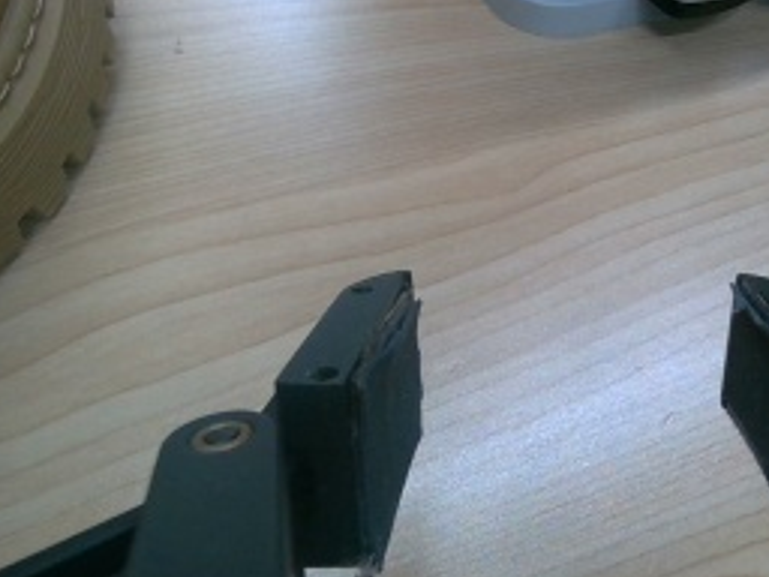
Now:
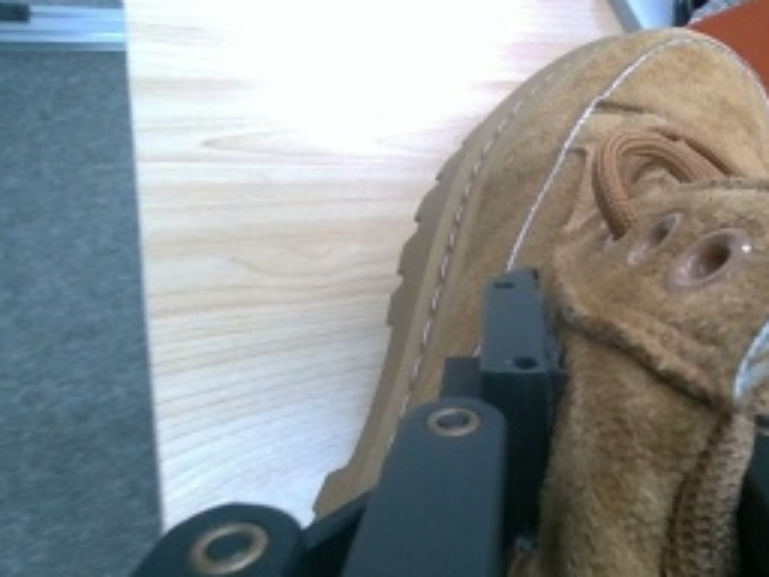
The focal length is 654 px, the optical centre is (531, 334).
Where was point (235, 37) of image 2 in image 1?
out of view
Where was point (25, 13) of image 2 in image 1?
out of view
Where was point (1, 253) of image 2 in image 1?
out of view
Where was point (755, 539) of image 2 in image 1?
on the gripper
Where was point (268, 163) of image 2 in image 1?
out of view
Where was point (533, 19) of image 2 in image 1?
out of view
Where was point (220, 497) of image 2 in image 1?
out of view
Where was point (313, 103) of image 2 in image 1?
out of view
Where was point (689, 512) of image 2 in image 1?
moved
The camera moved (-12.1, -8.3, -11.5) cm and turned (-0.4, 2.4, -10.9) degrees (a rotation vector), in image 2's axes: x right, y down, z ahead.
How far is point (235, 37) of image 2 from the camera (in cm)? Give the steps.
In image 1: out of view, so can't triangulate
Depth: about 32.0 cm
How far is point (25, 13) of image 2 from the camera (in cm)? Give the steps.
In image 1: out of view, so can't triangulate
Depth: about 101.6 cm
